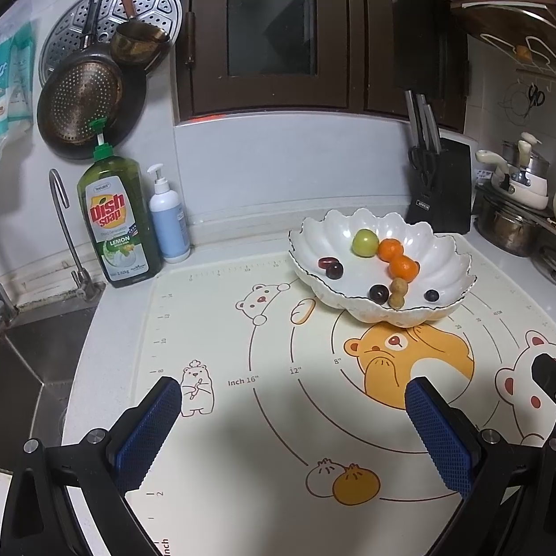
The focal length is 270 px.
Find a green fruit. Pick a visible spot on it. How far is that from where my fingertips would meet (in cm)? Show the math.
Where the fingertips would meet: pixel (292, 372), depth ≈ 13.1 cm
Green fruit: pixel (364, 242), depth ≈ 44.6 cm
Ahead = object depth - fingertip depth = 44.6 - 13.1 = 31.5 cm
Right of the fingertips ≈ 12.2 cm
Down from the fingertips ≈ -13.5 cm
Distance = √(ahead² + right² + down²) = √(31.5² + 12.2² + (-13.5)²) = 36.4 cm
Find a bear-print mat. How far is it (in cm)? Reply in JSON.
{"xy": [252, 426], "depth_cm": 24.5}
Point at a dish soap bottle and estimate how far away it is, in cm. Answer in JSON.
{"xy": [119, 222], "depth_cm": 35.8}
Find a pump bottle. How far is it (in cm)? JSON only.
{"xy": [169, 220], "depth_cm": 42.5}
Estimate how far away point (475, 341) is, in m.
0.32
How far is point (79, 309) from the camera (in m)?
0.41
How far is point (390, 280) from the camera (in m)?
0.42
